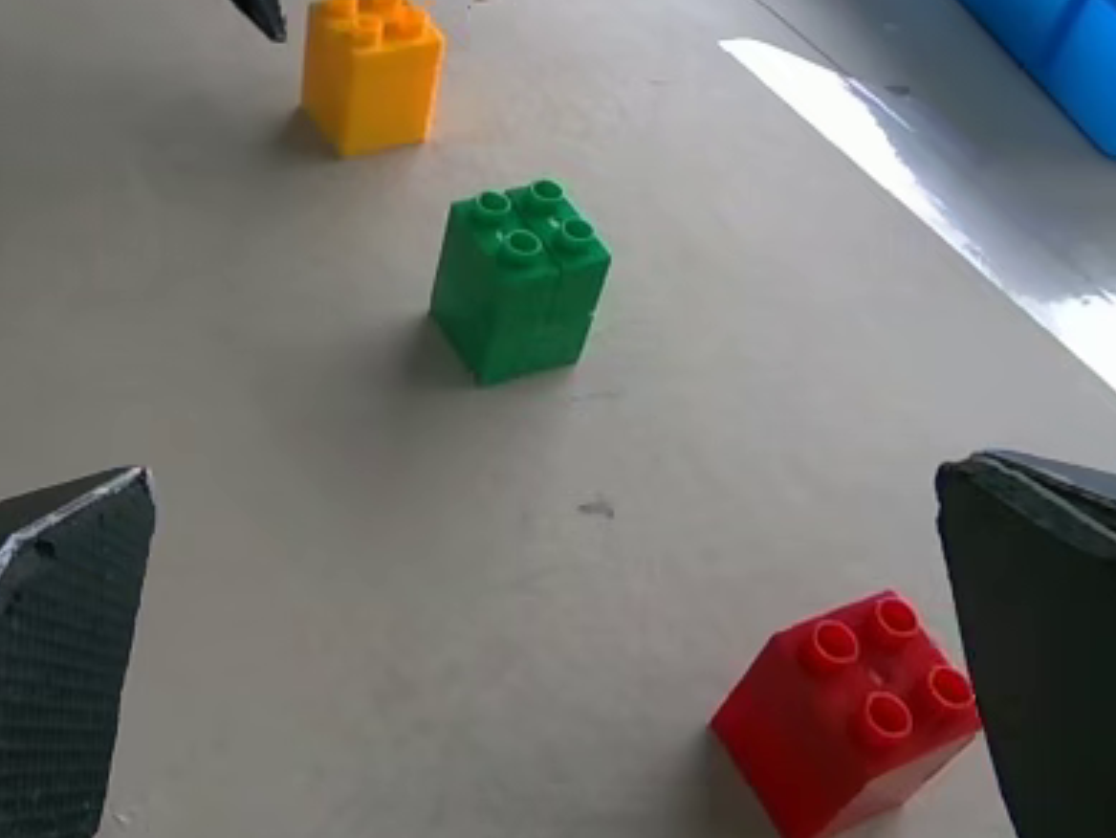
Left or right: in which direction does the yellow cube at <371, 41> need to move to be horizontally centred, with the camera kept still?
right
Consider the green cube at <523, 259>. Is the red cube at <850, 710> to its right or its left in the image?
right
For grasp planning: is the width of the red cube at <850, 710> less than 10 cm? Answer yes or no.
yes
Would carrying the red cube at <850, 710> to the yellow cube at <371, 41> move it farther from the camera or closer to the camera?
farther
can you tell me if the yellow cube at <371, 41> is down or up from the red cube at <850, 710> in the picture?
up
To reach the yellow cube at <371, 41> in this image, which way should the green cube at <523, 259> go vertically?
up
